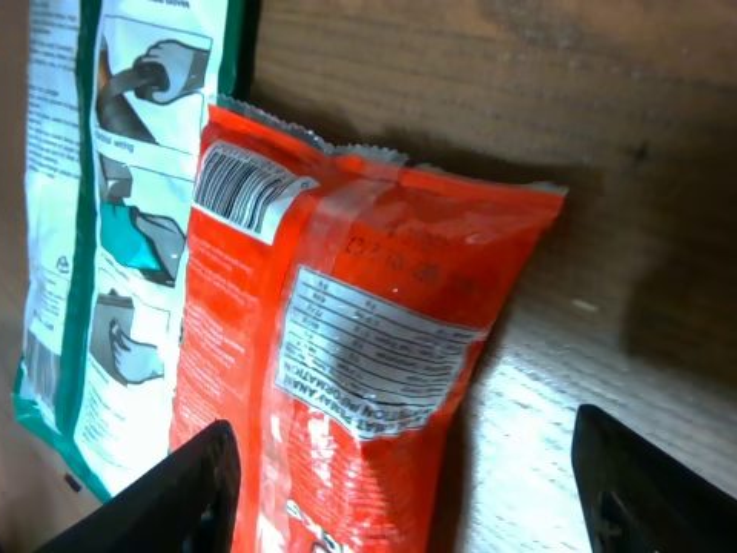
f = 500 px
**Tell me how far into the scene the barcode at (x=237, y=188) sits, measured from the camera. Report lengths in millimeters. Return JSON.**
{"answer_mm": 132}

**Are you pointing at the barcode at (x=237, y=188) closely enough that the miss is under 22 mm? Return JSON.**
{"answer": false}

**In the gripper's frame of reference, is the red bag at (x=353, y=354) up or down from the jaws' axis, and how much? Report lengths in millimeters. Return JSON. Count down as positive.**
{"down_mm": -9}

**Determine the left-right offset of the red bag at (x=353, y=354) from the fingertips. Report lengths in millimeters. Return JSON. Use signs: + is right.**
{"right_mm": -9}

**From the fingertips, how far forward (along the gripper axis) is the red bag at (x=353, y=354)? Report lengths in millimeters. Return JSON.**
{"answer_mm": 21}

